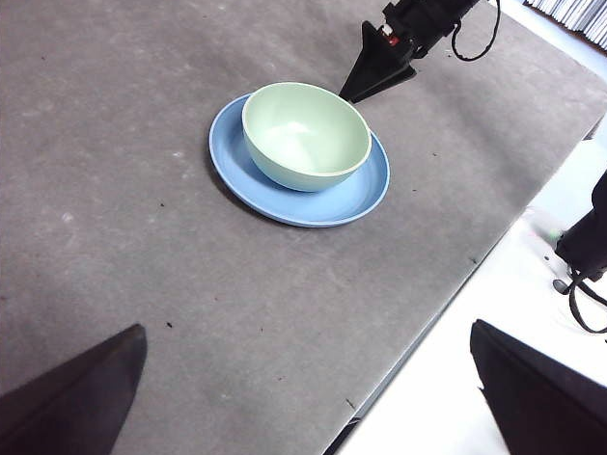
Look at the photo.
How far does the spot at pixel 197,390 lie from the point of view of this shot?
I'd say 33.3 centimetres.
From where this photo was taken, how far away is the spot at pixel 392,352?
The spot at pixel 392,352 sits about 39.2 centimetres away.
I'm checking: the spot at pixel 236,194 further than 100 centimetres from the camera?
no
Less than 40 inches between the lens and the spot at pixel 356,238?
yes
